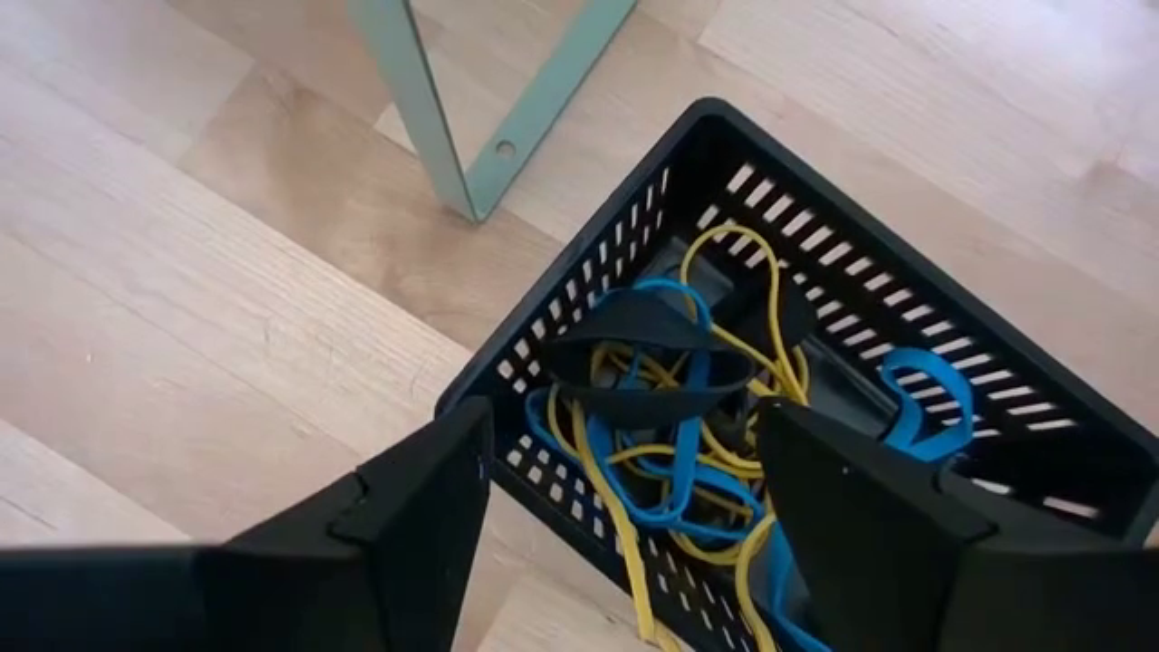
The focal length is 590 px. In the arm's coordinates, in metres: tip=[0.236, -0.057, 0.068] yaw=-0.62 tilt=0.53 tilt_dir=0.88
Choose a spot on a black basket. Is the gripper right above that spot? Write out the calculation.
Black basket: at (1060, 453)
Spot straight below the gripper: (606, 424)
Error right in the picture ≈ 0.128 m
Error up in the picture ≈ -0.008 m
Picture right, in the arm's axes = (cos(yaw), sin(yaw)) = (cos(-0.62), sin(-0.62)) = (0.814, -0.581)
Picture up, in the arm's axes = (-sin(yaw), cos(yaw)) = (0.581, 0.814)
Move = error right · picture right + error up · picture up = 0.128 · (0.814, -0.581) + (-0.008) · (0.581, 0.814) = (0.100, -0.081) m
New position = tip + move = (0.236, -0.057) + (0.100, -0.081) = (0.336, -0.138) m
Distance to move = √(0.100² + (-0.081)²) = 0.129 m
Lined up (within 0.02 m)? 0.129 ≥ 0.02, so no
